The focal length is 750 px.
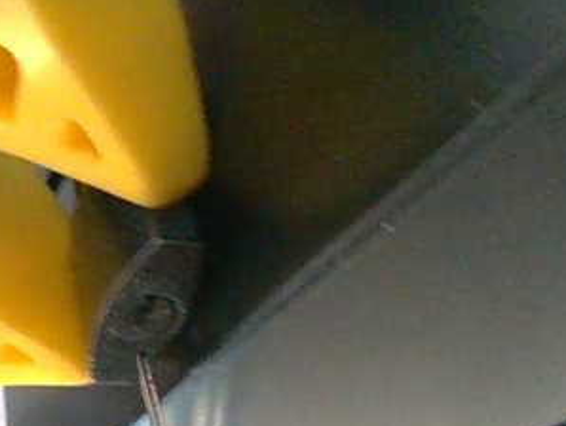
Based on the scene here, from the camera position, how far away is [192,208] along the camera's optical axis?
0.12 metres

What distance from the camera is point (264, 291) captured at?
98 millimetres

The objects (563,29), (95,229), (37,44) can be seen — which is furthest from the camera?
(95,229)

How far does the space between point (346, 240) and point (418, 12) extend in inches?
1.01

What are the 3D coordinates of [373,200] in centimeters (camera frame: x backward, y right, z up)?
(-8.4, 1.0, 0.1)

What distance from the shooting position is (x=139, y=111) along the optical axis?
9.9 centimetres

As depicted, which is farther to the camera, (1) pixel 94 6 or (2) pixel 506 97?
(1) pixel 94 6

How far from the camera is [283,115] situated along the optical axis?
10.0 centimetres

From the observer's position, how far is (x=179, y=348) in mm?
113

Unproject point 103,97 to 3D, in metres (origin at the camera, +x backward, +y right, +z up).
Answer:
(-0.094, -0.023, 0.015)

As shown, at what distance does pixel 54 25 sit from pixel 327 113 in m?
0.04

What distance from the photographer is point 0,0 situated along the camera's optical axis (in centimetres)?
8.8

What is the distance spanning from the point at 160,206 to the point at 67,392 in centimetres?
7.6

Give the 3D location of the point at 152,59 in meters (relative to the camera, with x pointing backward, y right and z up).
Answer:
(-0.103, -0.018, 0.021)

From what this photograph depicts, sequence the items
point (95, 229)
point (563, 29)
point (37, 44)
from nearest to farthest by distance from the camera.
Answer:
point (563, 29) → point (37, 44) → point (95, 229)

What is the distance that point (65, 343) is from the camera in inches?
4.50

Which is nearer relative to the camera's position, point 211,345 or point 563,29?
point 563,29

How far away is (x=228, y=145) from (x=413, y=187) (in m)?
0.04

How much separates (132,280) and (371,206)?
0.118 feet

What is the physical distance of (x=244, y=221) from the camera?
10.4 cm

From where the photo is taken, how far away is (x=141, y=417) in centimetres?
12.7

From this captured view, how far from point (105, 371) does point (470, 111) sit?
0.07 meters

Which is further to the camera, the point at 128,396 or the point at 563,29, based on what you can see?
the point at 128,396
